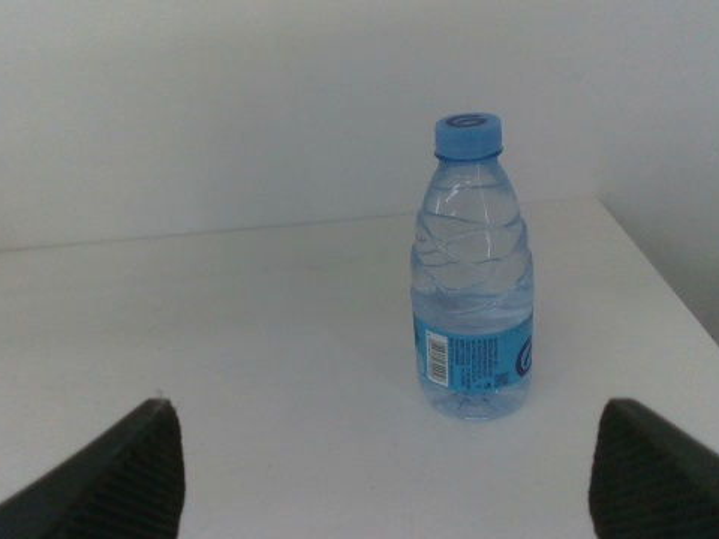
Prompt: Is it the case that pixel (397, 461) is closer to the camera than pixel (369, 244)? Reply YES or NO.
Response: YES.

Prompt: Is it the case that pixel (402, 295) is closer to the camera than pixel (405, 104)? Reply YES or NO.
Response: YES.

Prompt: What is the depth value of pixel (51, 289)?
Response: It's 56.5 cm away.

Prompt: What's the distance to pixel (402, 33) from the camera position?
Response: It's roughly 57.3 cm from the lens.

